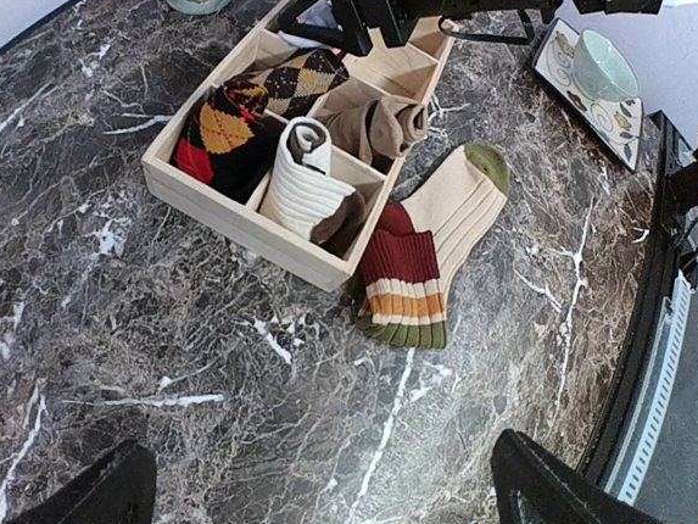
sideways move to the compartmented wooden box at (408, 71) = 0.084 metres to the right
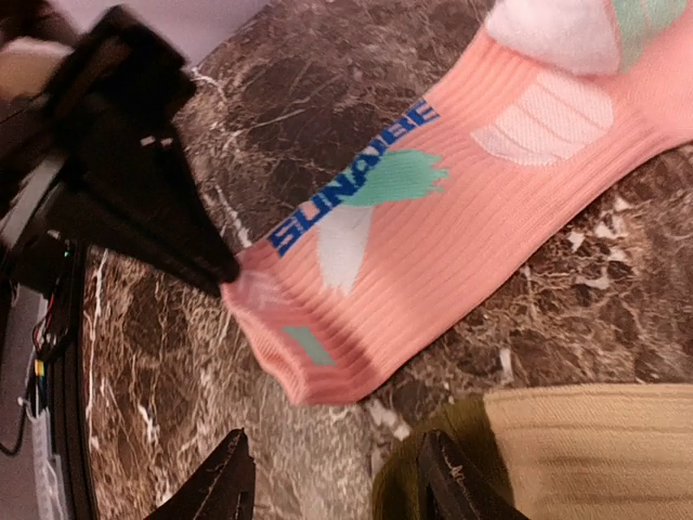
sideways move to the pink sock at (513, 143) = 0.067 metres to the right
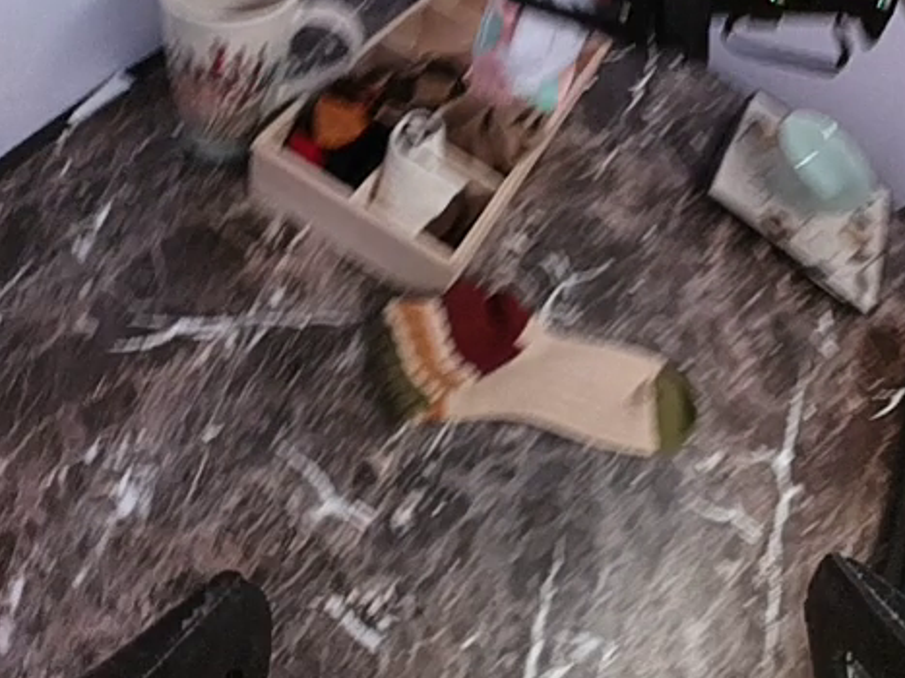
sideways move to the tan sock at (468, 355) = 0.041 metres to the left
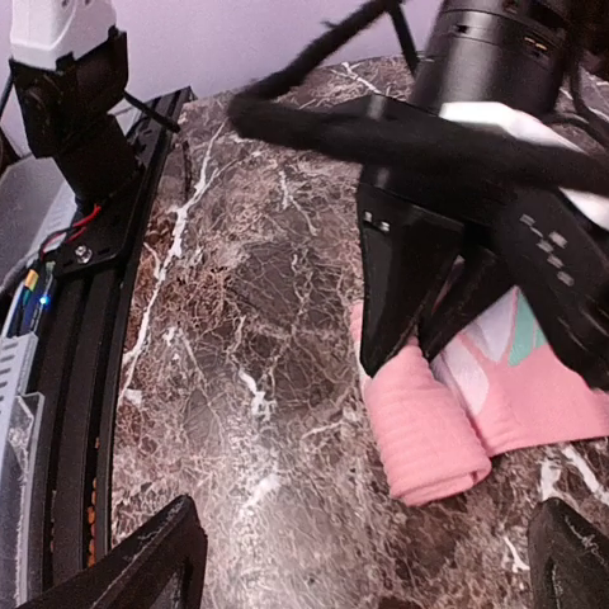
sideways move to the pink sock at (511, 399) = 0.064 metres to the right
